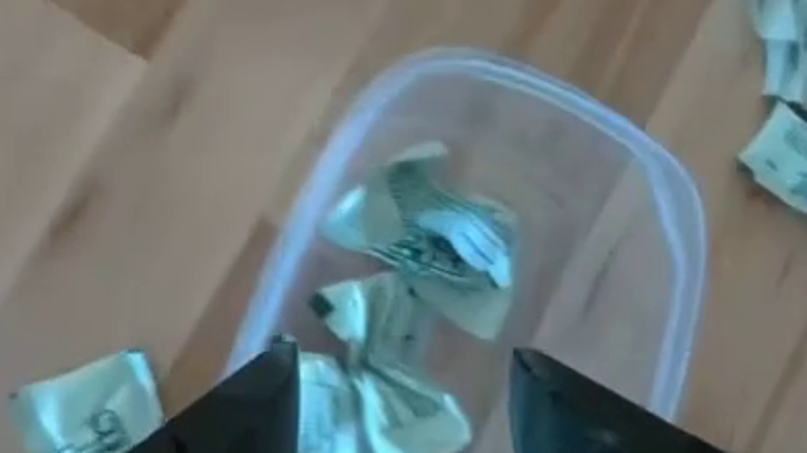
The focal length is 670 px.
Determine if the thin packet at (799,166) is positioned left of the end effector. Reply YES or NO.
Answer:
NO
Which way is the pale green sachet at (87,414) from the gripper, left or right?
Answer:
left
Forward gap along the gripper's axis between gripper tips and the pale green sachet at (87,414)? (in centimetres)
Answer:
4.6 centimetres
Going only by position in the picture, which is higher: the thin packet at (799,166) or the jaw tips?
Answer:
the thin packet at (799,166)
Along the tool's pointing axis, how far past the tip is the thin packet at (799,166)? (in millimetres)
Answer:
118 millimetres
